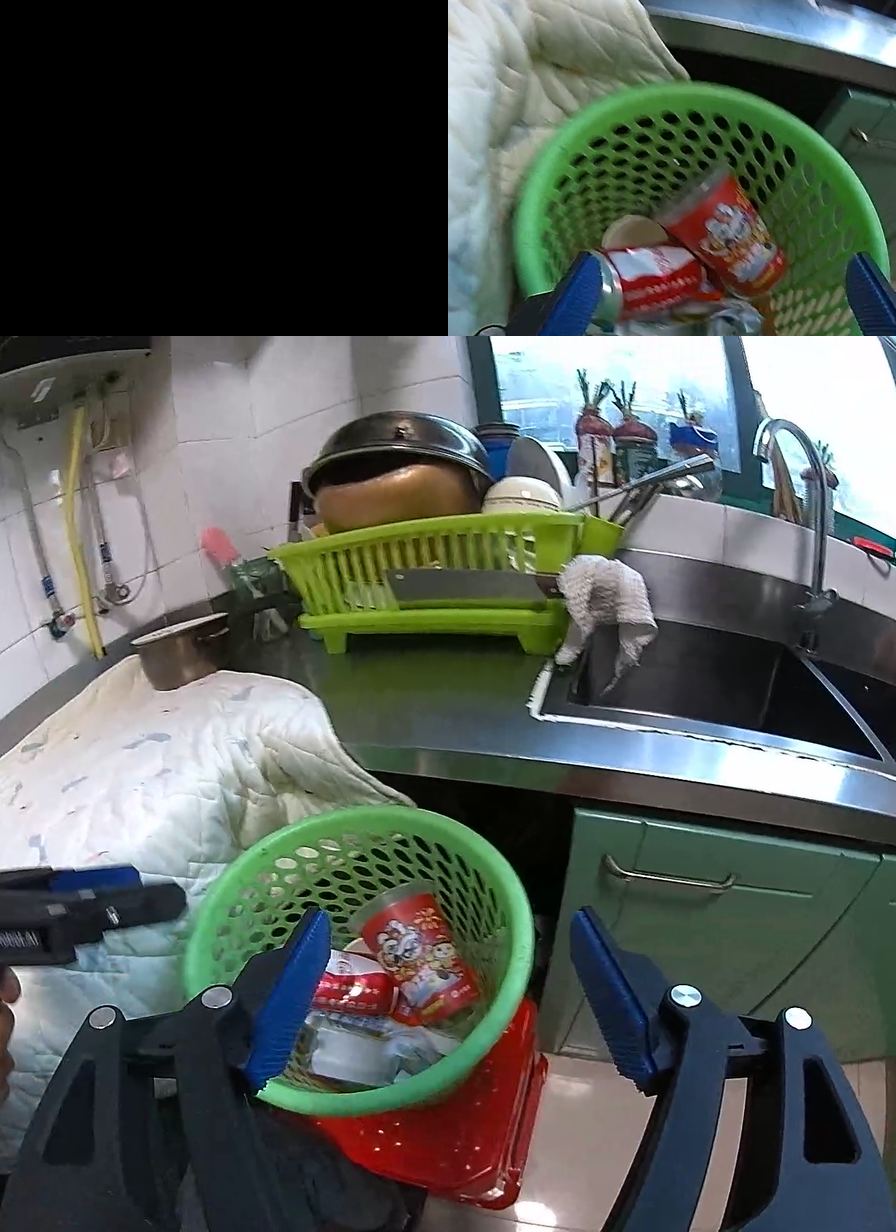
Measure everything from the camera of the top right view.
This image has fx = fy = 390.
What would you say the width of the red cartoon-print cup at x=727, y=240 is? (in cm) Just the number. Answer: 6.6
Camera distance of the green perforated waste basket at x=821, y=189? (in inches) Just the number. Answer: 13.3
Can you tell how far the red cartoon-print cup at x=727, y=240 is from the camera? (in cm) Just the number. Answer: 32.4
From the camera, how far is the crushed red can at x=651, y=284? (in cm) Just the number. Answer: 29.9
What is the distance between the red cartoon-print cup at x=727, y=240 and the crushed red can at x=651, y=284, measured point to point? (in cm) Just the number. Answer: 7.4
